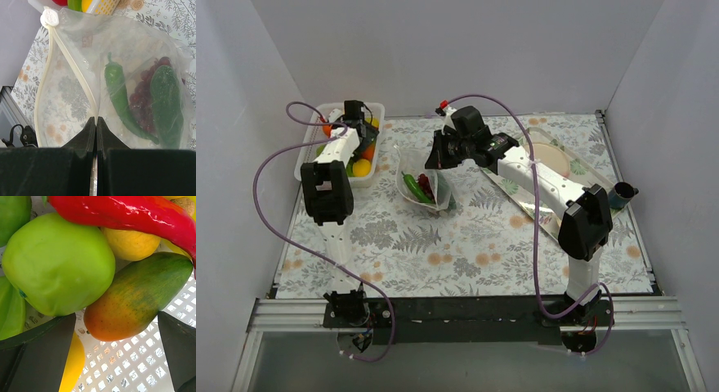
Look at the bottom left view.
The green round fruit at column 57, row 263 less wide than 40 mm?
No.

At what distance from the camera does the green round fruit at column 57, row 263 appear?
97 mm.

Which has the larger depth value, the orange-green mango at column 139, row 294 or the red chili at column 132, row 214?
The orange-green mango.

